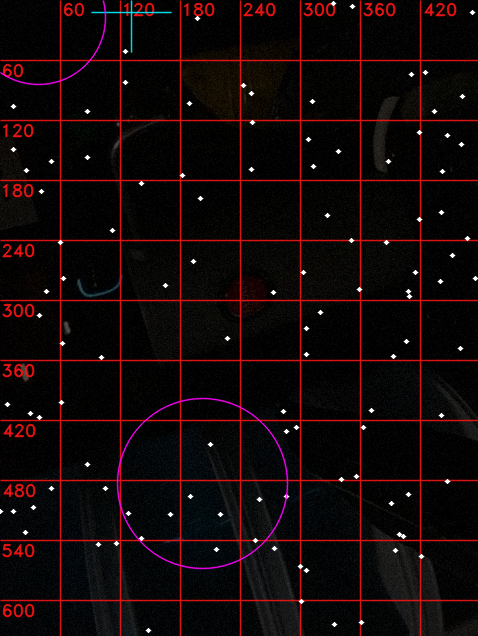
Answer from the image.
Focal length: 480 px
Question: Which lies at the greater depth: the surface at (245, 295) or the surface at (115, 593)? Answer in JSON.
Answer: {"estimate": "surface at (245, 295)"}

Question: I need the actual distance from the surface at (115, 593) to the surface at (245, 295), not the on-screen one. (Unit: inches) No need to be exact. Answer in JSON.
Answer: {"estimate_in": 8}

